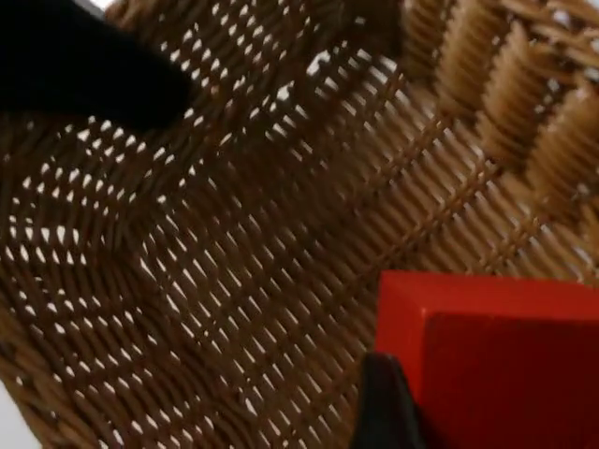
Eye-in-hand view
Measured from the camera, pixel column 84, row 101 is 0.176 meters away.
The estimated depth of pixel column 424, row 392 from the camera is 0.103 meters.
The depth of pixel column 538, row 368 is 0.105 meters.
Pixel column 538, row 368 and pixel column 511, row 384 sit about 0.006 meters from each other.
